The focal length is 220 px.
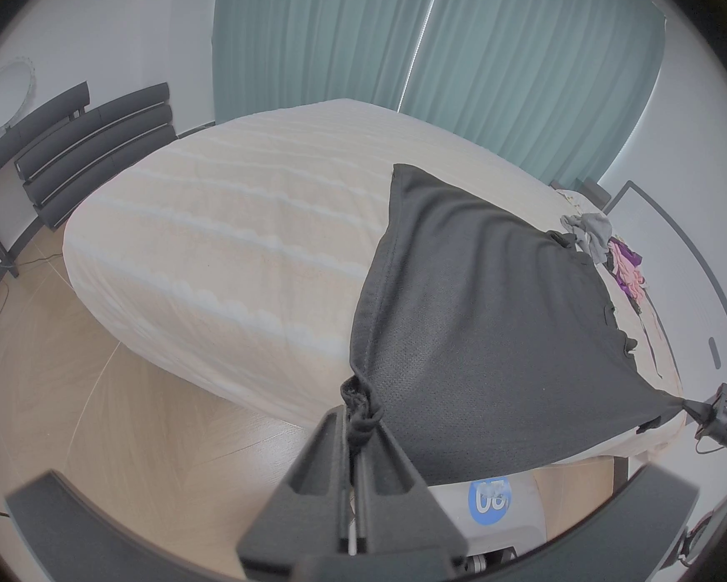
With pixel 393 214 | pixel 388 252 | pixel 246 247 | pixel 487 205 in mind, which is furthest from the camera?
pixel 487 205

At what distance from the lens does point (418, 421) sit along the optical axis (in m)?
0.129

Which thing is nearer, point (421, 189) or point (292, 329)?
point (292, 329)

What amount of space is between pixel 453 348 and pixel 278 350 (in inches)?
5.38

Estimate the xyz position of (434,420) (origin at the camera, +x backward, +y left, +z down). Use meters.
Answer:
(-0.130, -0.050, 0.088)

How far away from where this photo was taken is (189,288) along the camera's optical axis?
14.8 cm

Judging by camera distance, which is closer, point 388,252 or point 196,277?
point 196,277

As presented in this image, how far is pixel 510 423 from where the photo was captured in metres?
0.137

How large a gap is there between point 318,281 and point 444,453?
167mm

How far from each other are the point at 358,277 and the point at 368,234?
65 millimetres

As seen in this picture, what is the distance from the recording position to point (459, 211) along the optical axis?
0.322 metres

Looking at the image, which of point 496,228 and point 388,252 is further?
point 496,228

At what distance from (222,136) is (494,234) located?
21.94 inches

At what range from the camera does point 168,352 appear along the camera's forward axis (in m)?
0.204

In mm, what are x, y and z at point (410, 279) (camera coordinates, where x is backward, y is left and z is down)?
(-209, -46, -11)

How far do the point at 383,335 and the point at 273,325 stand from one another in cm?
8.4

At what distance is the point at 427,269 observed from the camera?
0.222 metres

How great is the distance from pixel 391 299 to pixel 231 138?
0.463 metres

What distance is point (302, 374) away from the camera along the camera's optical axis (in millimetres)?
156

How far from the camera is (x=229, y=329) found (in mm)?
148

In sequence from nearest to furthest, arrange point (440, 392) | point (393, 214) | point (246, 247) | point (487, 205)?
point (440, 392) < point (246, 247) < point (393, 214) < point (487, 205)

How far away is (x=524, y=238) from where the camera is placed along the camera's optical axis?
339 mm

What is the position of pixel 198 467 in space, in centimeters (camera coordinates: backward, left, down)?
(-31.5, 37.2, 40.0)
